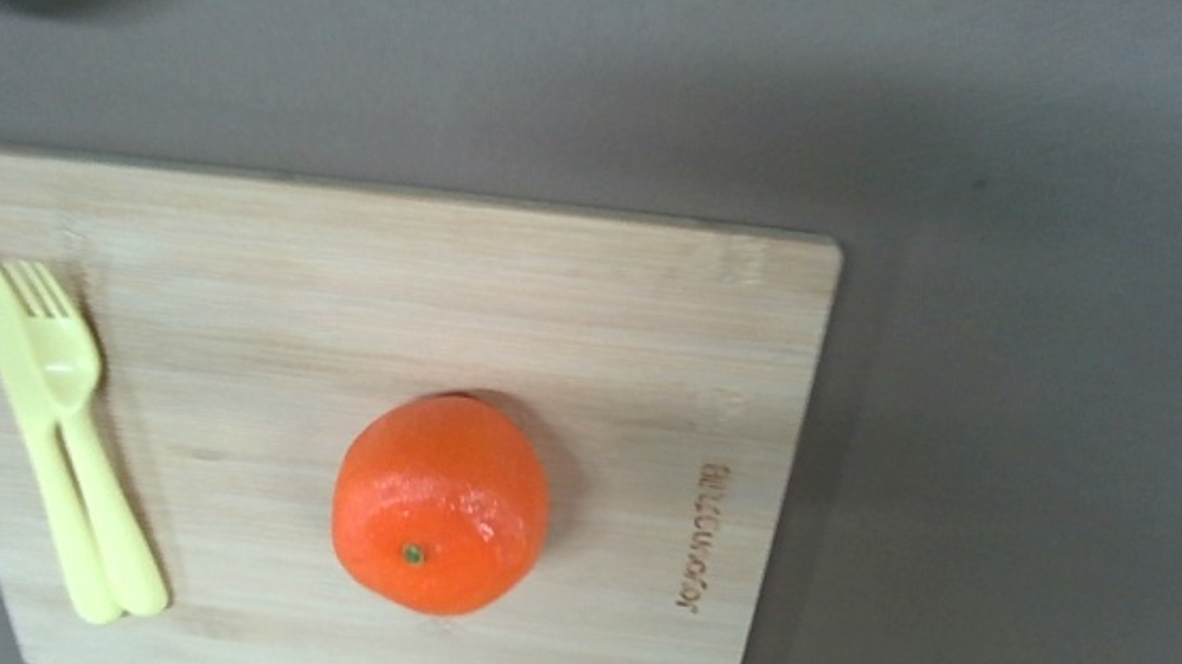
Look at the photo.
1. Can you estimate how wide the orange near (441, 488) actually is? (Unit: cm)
7.1 cm.
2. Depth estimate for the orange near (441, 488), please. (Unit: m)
0.259 m.
